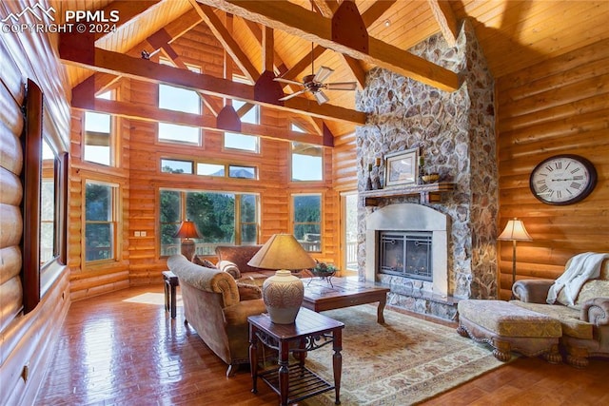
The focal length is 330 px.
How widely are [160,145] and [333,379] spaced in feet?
21.5

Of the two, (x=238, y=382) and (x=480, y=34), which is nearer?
(x=238, y=382)

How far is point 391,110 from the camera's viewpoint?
6.18m

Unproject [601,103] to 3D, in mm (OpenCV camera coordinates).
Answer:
(3787, -1273, 4258)

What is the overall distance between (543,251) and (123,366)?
546 cm

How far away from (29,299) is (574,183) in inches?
232

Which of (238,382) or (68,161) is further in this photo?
(68,161)

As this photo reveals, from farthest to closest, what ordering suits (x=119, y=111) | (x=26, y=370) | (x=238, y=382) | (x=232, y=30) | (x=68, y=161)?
(x=232, y=30)
(x=119, y=111)
(x=68, y=161)
(x=238, y=382)
(x=26, y=370)

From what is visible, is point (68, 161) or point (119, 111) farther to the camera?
point (119, 111)

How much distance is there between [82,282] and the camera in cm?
607

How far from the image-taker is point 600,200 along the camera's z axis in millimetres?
4227

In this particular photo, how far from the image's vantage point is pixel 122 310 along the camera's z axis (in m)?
5.29

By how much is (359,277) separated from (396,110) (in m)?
3.27

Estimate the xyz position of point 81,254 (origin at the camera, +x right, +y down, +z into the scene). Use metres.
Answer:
(-4.07, 0.94, 6.10)

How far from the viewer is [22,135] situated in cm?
204

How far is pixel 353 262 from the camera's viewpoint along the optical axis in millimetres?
8750

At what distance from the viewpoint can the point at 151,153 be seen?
7.54 metres

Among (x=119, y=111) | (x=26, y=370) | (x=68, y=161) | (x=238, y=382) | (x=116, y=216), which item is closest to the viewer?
(x=26, y=370)

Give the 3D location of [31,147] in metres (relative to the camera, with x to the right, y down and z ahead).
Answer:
(-1.72, -0.35, 2.10)

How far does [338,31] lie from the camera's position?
3.81 meters

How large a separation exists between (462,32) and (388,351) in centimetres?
467

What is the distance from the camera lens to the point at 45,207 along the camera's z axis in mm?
3344

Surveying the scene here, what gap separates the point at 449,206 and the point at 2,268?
510cm
